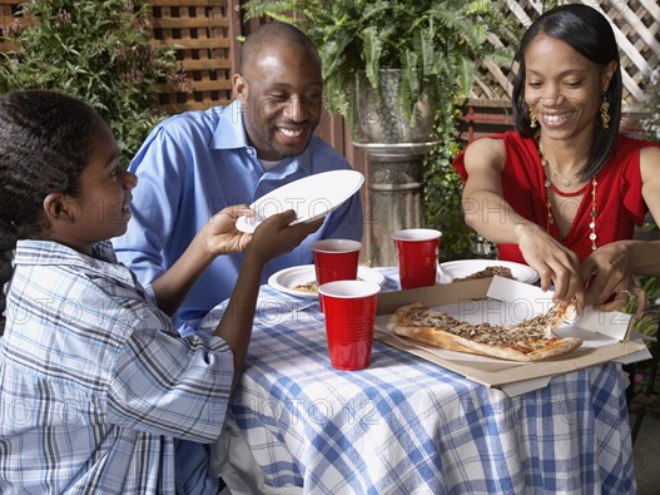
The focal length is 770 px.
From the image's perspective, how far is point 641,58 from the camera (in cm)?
485

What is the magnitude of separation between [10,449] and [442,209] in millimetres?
4110

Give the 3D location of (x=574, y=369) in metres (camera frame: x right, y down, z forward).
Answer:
(0.42, 0.21, 1.34)

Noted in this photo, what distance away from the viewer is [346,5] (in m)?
3.90

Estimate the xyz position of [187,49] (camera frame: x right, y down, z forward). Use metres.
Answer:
(-0.86, -1.19, 4.65)

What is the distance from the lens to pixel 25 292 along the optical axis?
55.2 inches

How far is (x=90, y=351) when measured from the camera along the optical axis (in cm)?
134

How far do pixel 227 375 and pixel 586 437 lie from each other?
66 cm

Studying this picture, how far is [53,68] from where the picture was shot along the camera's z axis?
3816mm

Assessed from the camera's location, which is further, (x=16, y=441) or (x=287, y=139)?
(x=287, y=139)

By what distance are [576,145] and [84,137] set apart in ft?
4.78

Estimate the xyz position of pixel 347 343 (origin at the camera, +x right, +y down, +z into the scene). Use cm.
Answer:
(3, 17, 136)

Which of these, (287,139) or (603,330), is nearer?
(603,330)

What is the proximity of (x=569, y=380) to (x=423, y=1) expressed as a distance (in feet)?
9.80

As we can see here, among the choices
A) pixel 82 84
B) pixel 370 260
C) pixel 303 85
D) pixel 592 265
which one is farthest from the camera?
pixel 370 260

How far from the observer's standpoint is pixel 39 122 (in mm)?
1429

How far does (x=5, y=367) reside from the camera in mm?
1432

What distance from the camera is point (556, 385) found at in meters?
1.34

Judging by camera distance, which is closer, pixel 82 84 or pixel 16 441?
pixel 16 441

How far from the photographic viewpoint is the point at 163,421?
1.36 m

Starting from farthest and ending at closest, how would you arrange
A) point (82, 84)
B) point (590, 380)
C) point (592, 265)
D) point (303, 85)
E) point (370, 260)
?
point (370, 260) → point (82, 84) → point (303, 85) → point (592, 265) → point (590, 380)

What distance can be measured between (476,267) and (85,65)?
106 inches

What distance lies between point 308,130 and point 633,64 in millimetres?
3420
